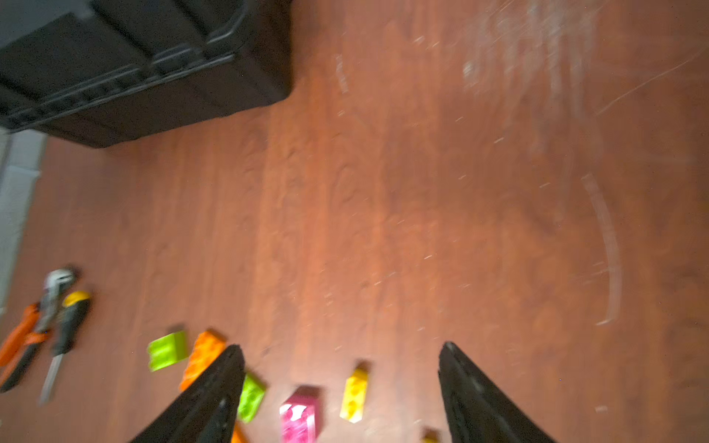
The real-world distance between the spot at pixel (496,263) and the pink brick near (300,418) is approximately 226 mm.
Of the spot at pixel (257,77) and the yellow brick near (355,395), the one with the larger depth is the spot at pixel (257,77).
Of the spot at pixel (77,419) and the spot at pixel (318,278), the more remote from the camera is the spot at pixel (77,419).
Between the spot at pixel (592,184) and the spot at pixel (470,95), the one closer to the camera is the spot at pixel (592,184).
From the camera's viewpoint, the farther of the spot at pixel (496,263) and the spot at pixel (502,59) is the spot at pixel (502,59).
